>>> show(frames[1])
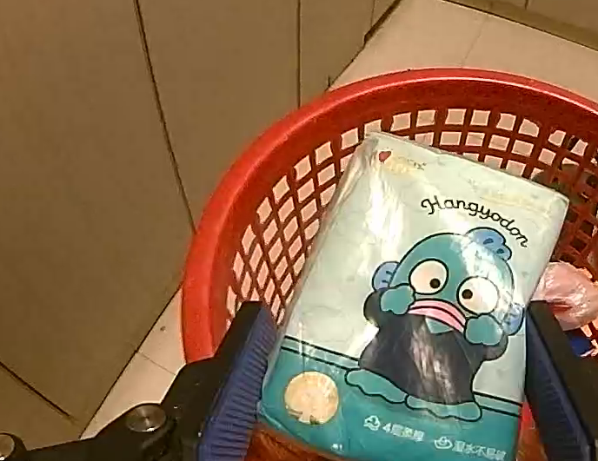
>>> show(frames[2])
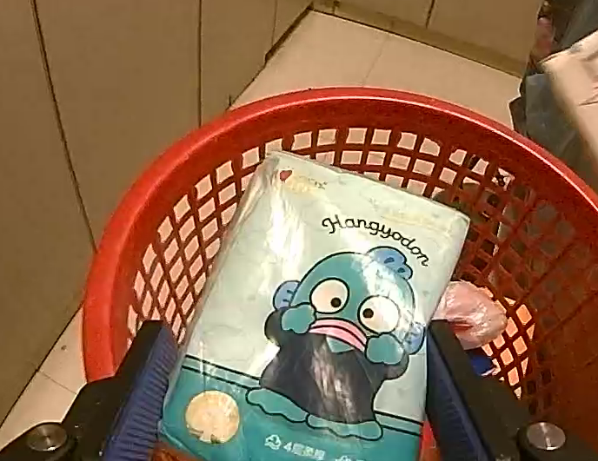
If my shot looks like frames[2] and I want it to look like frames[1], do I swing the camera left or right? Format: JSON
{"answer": "left"}
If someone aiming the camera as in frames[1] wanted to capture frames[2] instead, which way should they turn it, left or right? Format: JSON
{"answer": "right"}
